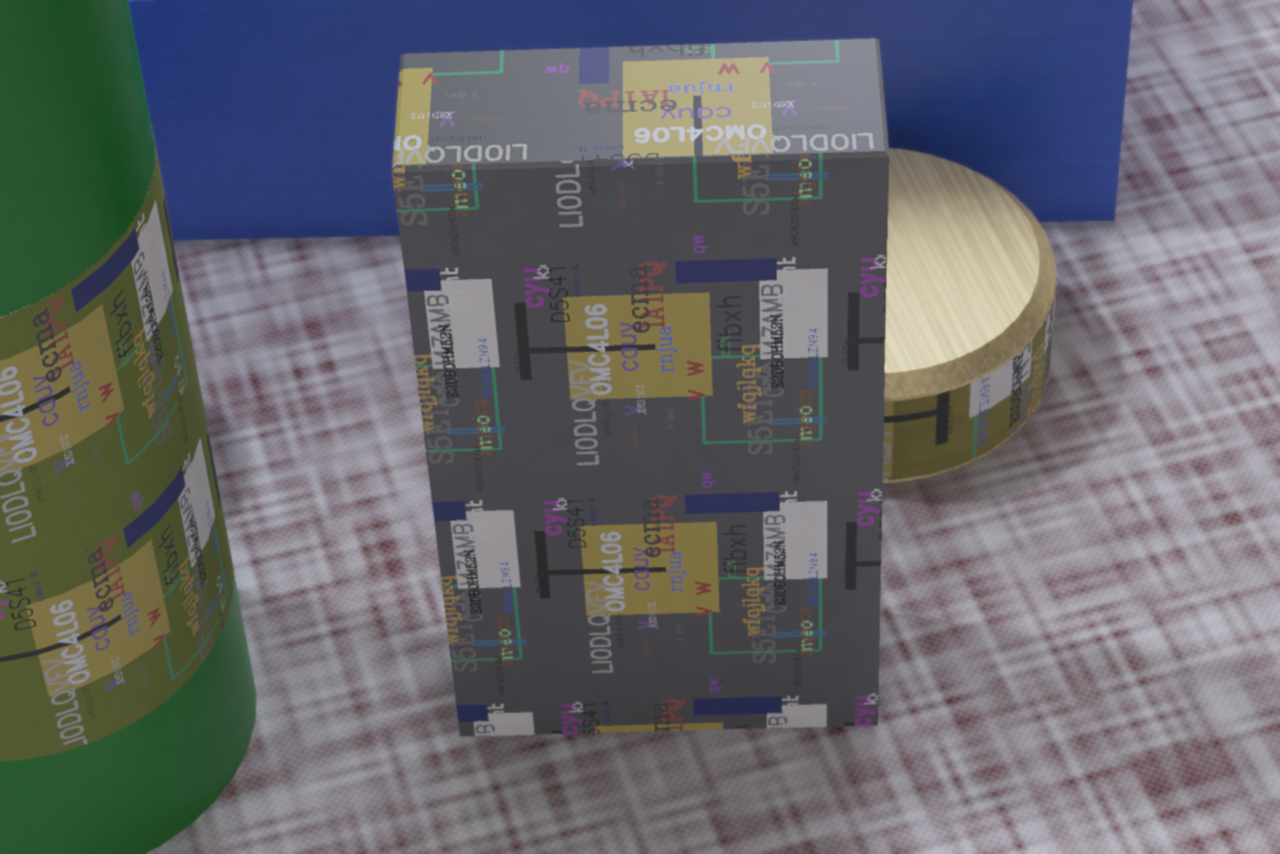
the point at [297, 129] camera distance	31.5 in.
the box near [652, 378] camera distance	24.9 in.
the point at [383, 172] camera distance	31.8 in.
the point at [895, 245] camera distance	30.0 in.
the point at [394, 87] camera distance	31.1 in.
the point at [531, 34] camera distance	30.6 in.
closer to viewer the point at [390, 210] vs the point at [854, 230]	The point at [854, 230].
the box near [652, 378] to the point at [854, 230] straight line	2.1 in.
